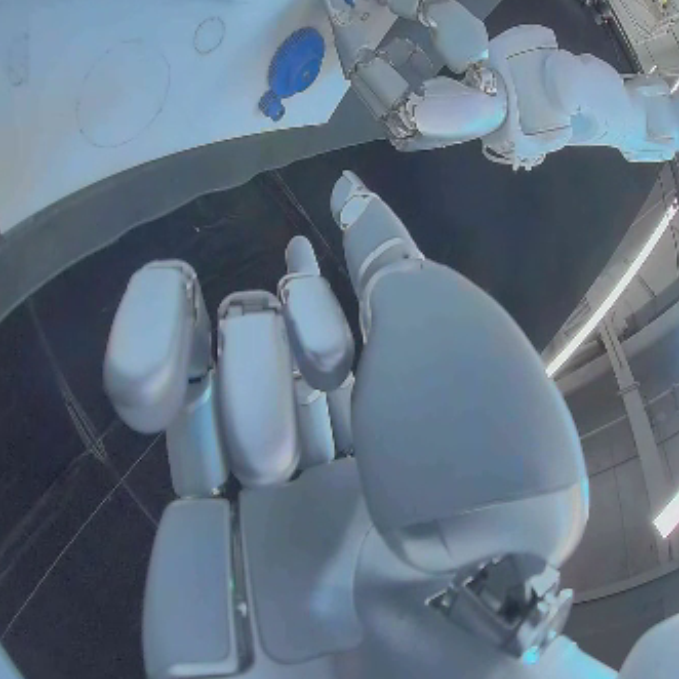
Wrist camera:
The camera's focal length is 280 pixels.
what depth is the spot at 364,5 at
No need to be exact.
20 centimeters
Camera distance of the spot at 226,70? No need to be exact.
17 centimeters
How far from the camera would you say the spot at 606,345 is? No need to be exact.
167 centimeters
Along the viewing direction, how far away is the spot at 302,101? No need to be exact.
28 centimeters
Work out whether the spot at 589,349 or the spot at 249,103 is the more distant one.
the spot at 589,349
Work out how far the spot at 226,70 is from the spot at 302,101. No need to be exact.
14 centimeters
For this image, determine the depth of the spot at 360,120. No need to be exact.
48 centimeters
